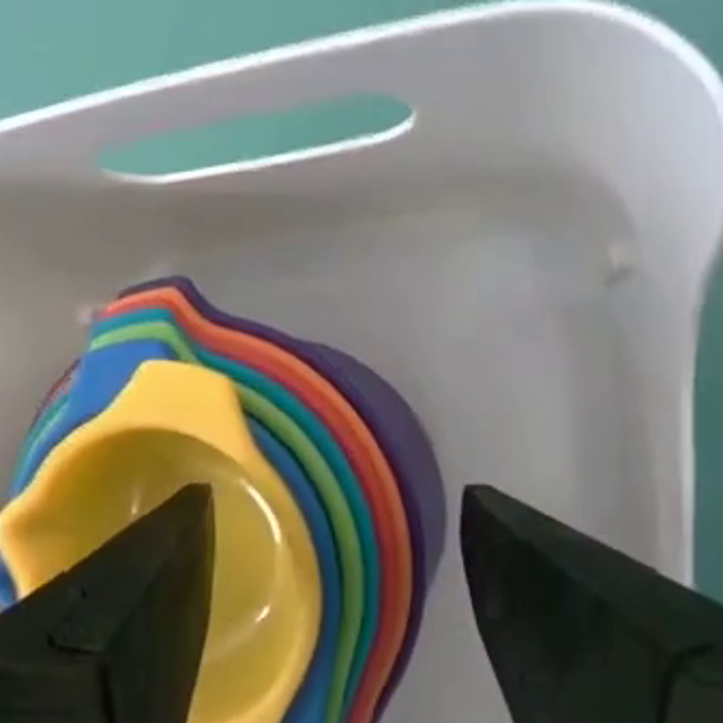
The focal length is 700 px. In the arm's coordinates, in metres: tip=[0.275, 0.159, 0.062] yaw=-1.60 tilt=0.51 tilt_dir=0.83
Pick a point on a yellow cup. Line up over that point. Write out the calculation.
Yellow cup: at (252, 535)
Spot straight below the gripper: (340, 514)
Offset right in the image ≈ -0.015 m
Offset up in the image ≈ -0.004 m
Image right, in the arm's axes = (cos(yaw), sin(yaw)) = (cos(-1.60), sin(-1.60)) = (-0.029, -1.000)
Image up, in the arm's axes = (-sin(yaw), cos(yaw)) = (1.000, -0.029)
Move = offset right * image right + offset up * image up = -0.015 * (-0.029, -1.000) + (-0.004) * (1.000, -0.029) = (-0.004, 0.015) m
New position = tip + move = (0.275, 0.159) + (-0.004, 0.015) = (0.271, 0.174) m
Distance to move = sqrt((-0.004)^2 + 0.015^2) = 0.016 m
Lined up to begin with (within 0.02 m)? 0.016 < 0.02, so yes
